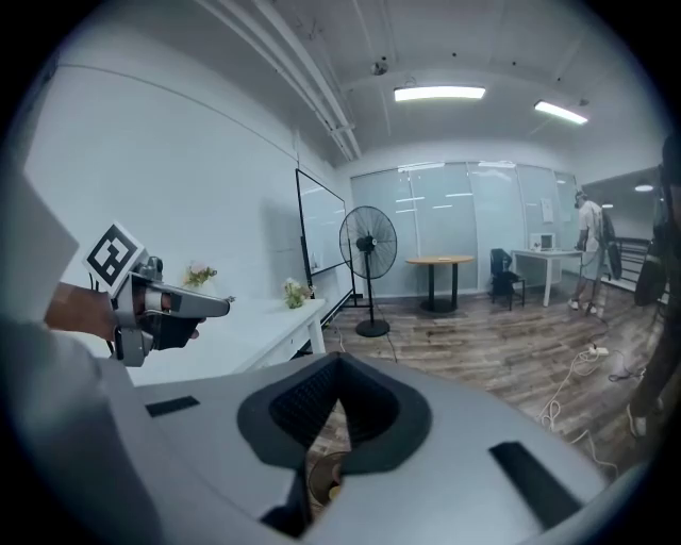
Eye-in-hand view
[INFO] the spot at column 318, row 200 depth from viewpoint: 149.0 centimetres
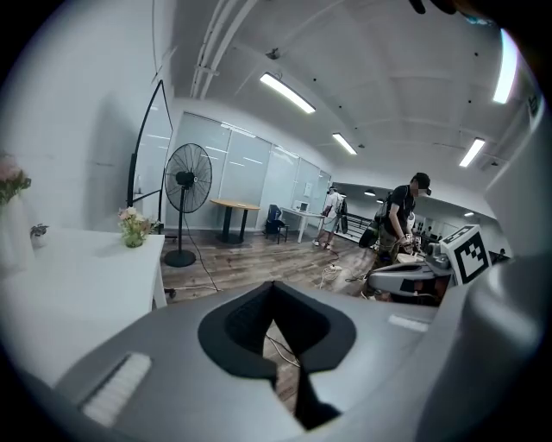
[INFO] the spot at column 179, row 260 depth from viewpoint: 139.1 centimetres
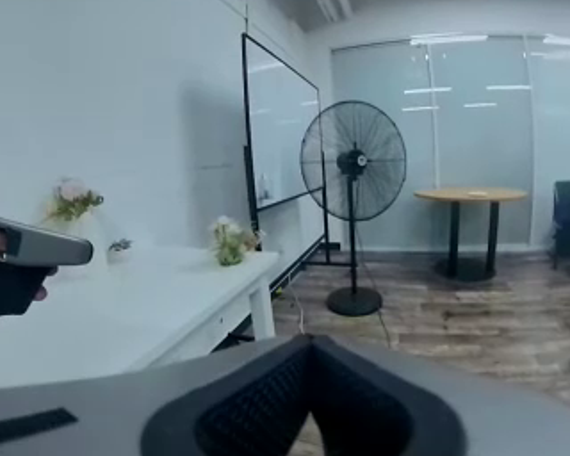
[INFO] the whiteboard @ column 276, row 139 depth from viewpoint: 150.7 centimetres
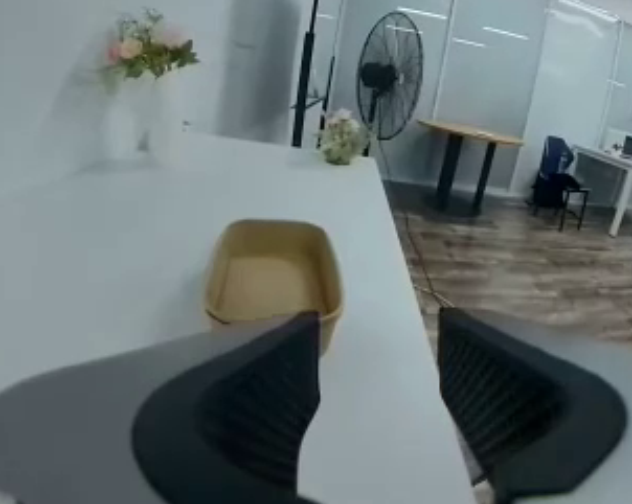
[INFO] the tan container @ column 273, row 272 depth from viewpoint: 37.0 centimetres
